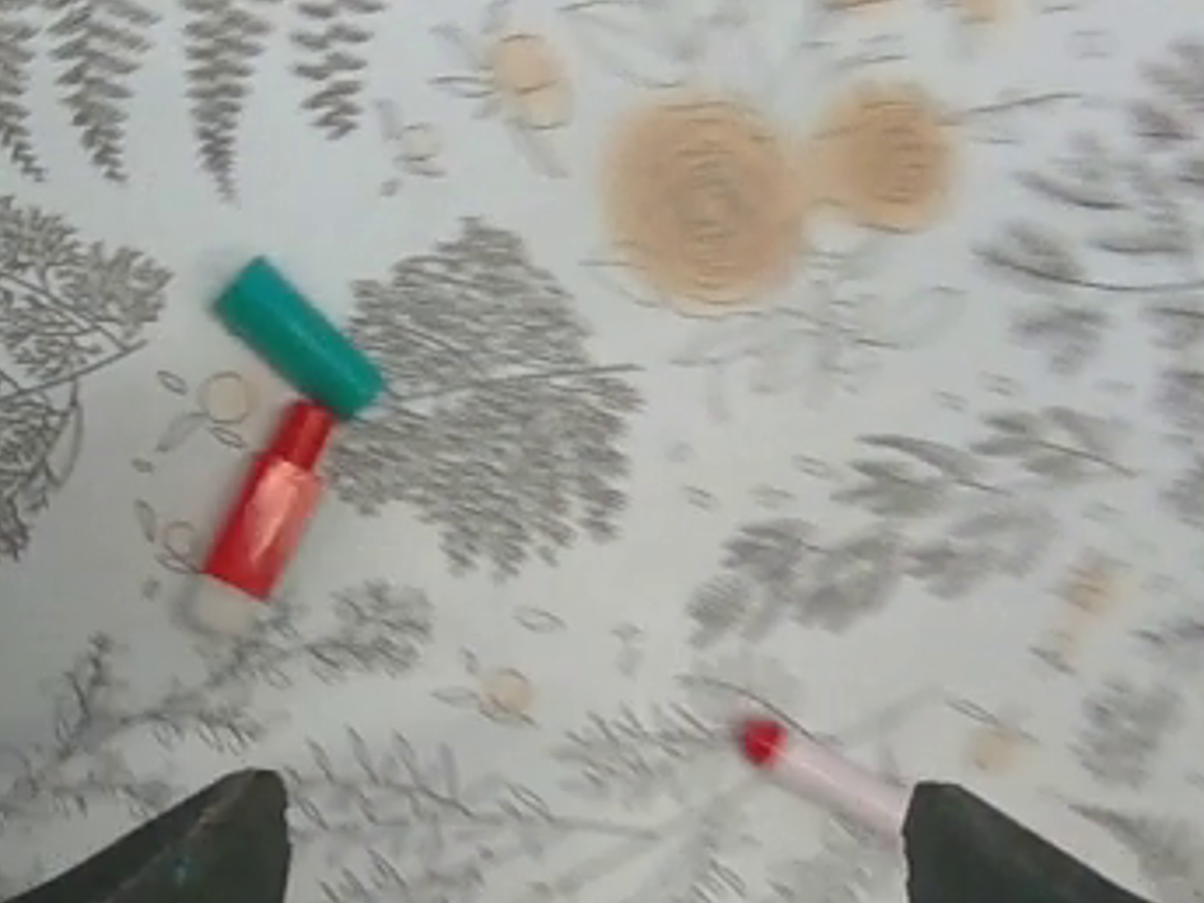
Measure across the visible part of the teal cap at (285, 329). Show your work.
Physical span ≈ 3.0 cm
Edge pixels: (234, 280), (365, 406)
Span in the image = √((365 - 234)² + (406 - 280)²) = 182 px
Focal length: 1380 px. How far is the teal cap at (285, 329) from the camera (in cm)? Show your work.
Distance from the camera = focal length · physical span / span in the image = 1380 · 3.0 / 182 = 22.7 cm
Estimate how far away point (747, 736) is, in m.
0.274
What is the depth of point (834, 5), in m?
0.268
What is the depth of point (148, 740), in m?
0.238
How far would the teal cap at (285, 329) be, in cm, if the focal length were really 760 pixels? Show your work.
Distance from the camera = focal length · physical span / span in the image = 760 · 3.0 / 182 = 12.5 cm
